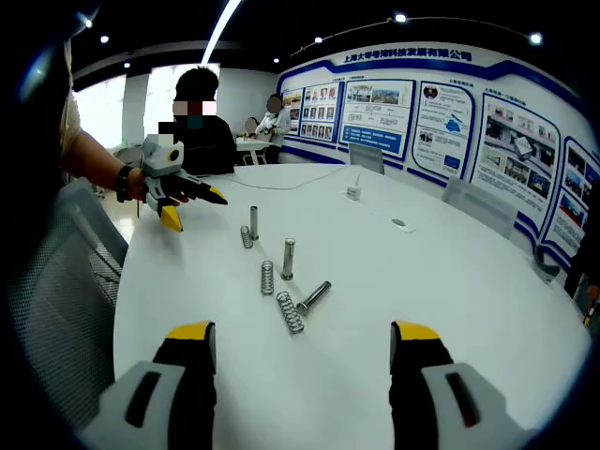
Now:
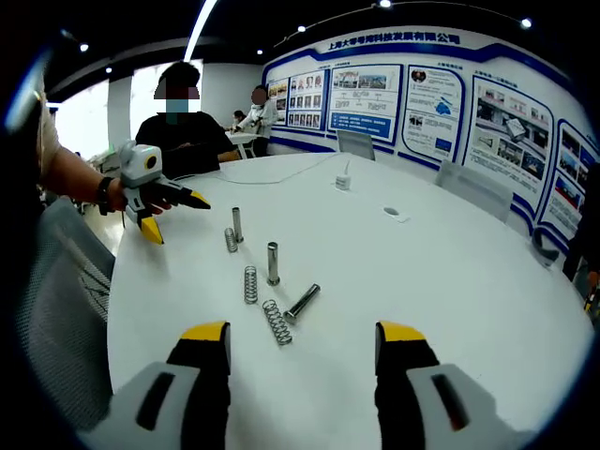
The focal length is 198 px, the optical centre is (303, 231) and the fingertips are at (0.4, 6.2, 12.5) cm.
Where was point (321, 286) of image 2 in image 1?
[332, 284]
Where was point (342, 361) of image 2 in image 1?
[351, 354]
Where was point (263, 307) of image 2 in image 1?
[277, 299]
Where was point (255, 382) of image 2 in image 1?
[265, 372]
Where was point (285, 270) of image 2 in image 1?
[298, 267]
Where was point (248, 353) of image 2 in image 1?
[261, 341]
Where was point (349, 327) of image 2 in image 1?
[358, 323]
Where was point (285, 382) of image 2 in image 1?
[295, 371]
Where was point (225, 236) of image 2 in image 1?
[241, 233]
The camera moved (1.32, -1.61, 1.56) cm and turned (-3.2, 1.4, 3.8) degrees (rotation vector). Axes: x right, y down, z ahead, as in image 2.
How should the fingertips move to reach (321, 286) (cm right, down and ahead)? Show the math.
Match in image 1: (332, 284)
Lens distortion: small
Corrected for the turn = (332, 284) rotated by (3.2, -1.4, -3.8) degrees = (330, 270)
Shift in y = 270 - 286 = -16 px
Pixels from centre = 270 - 231 = 39 px
Depth = (focal length * move down - pixels from centre * move ahead) / shift = (198 * (-1.61) - 39 * 1.56) / (-16) = (-318.78 - 60.84) / (-16) = -379.62 / (-16) = 23.7 cm
Right of the camera ~ 2.3 cm
Down from the camera ~ 6.9 cm
From the fingertips = (right, down, depth) - fingertips = (2.3, 6.9, 23.7) - (0.4, 6.2, 12.5) = (1.9, 0.7, 11.2) cm
Between the fingers? no
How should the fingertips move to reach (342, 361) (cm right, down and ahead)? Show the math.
Match in image 1: (351, 354)
Lens distortion: too large to triangulate
Estimated depth ~ 15.8 cm
Right of the camera ~ 3.8 cm
Down from the camera ~ 12.5 cm
From the fingertips = (right, down, depth) - fingertips = (3.8, 12.5, 15.8) - (0.4, 6.2, 12.5) = (3.4, 6.3, 3.3) cm
Between the fingers? no
